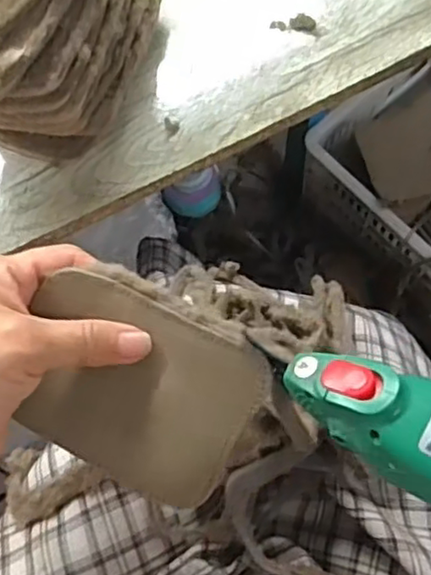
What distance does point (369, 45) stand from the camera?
475 mm

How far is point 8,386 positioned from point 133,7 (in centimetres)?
30.3

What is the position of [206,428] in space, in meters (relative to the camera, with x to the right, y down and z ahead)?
(-0.004, 0.064, 0.300)

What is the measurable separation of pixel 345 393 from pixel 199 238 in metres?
0.747

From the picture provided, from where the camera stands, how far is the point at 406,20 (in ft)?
1.578

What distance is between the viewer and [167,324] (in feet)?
0.967

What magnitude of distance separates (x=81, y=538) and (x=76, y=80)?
0.271 m

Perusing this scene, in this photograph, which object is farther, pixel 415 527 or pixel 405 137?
pixel 405 137

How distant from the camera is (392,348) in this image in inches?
19.22

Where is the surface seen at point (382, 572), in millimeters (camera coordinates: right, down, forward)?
(102, 174, 405)

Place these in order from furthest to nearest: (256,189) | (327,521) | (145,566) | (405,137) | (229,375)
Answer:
1. (256,189)
2. (405,137)
3. (327,521)
4. (145,566)
5. (229,375)

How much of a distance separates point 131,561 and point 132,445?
0.112m

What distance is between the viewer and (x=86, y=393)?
309 mm

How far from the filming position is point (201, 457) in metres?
0.303

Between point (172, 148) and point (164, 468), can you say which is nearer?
point (164, 468)

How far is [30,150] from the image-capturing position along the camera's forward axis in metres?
0.459

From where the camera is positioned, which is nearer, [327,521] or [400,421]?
[400,421]

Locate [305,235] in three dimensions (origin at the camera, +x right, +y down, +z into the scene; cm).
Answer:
(13.2, -7.7, 95.7)

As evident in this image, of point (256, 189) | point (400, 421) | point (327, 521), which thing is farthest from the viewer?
point (256, 189)

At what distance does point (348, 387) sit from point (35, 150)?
0.300m

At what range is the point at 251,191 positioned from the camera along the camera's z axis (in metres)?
1.036

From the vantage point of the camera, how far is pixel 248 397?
0.292 meters

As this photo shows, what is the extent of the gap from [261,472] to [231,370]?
0.386 feet
